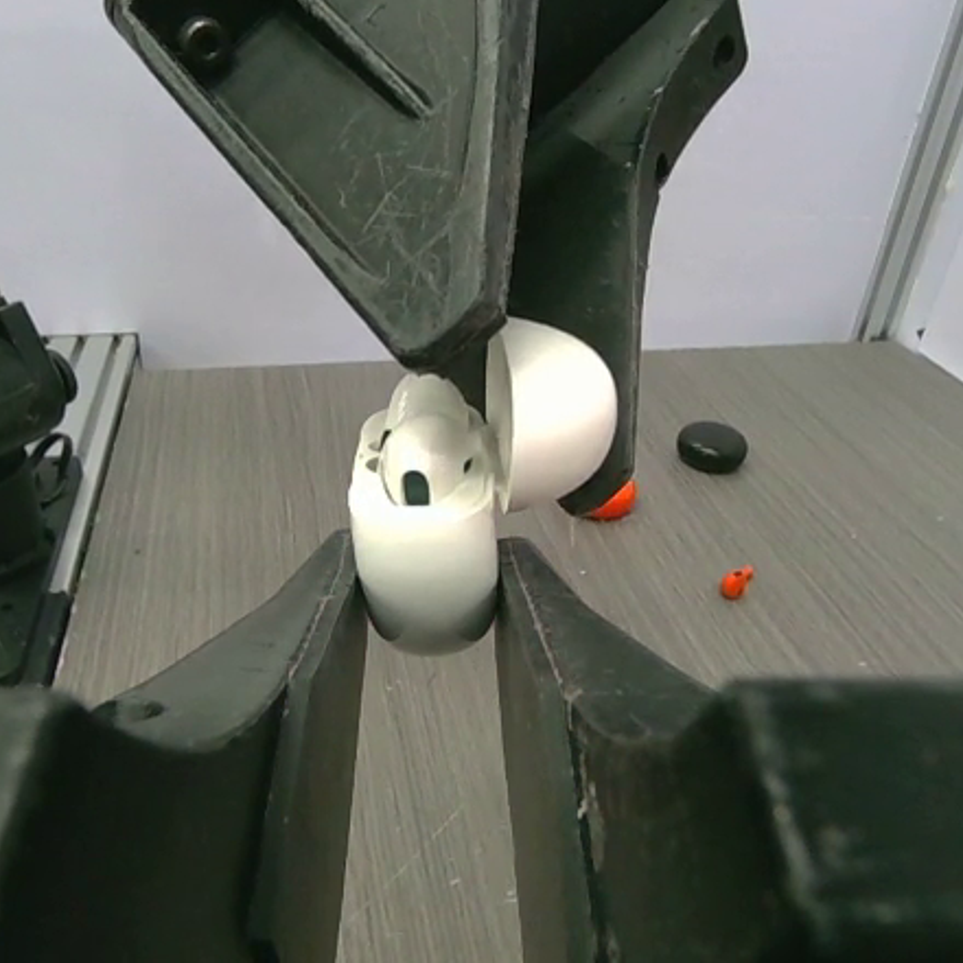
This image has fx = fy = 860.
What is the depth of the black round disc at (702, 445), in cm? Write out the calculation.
Real span ≈ 4.7 cm
Edges: (677, 440), (745, 454)
Apparent span = √((745 - 677)² + (454 - 440)²) = 69 px
Distance from the camera = focal length × real span / apparent span = 860 × 4.7 / 69 = 58.6 cm
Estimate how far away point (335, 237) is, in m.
0.111
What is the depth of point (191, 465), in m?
0.584
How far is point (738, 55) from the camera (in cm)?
18.6
